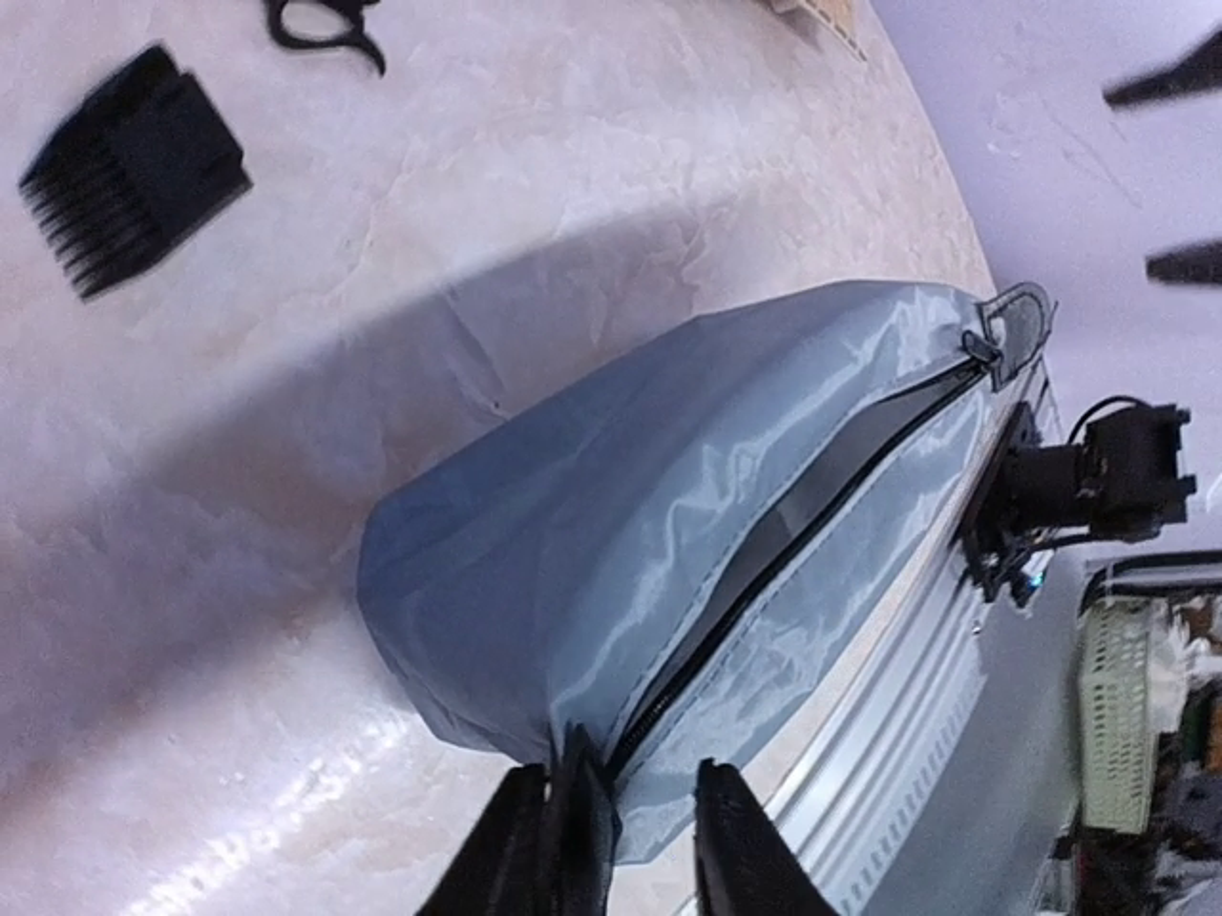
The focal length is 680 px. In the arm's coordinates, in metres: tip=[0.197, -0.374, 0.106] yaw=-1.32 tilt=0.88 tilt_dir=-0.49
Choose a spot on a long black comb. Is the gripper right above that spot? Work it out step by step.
Long black comb: pixel (142, 166)
Spot straight below the gripper: (621, 792)
Error right in the image ≈ -0.081 m
Error up in the image ≈ 0.129 m
Image right, in the arm's axes = (cos(yaw), sin(yaw)) = (cos(-1.32), sin(-1.32)) = (0.248, -0.969)
Image up, in the arm's axes = (-sin(yaw), cos(yaw)) = (0.969, 0.248)
Move = error right * image right + error up * image up = -0.081 * (0.248, -0.969) + 0.129 * (0.969, 0.248) = (0.105, 0.110) m
New position = tip + move = (0.197, -0.374) + (0.105, 0.110) = (0.302, -0.264) m
Distance to move = sqrt(0.105^2 + 0.110^2) = 0.152 m
Lined up (within 0.02 m)? 0.152 >= 0.02, so no
